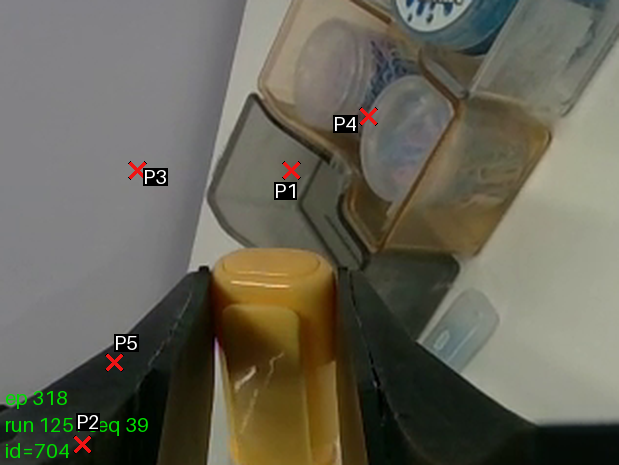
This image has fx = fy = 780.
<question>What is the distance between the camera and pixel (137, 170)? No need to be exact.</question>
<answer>64 centimetres.</answer>
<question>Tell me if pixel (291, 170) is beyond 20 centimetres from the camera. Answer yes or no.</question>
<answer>Yes.</answer>
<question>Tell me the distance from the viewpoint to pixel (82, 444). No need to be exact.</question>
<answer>7 centimetres.</answer>
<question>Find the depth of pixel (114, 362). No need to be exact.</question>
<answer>10 centimetres.</answer>
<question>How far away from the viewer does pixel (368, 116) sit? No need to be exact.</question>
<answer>37 centimetres.</answer>
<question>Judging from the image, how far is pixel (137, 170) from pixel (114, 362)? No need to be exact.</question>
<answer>55 centimetres.</answer>
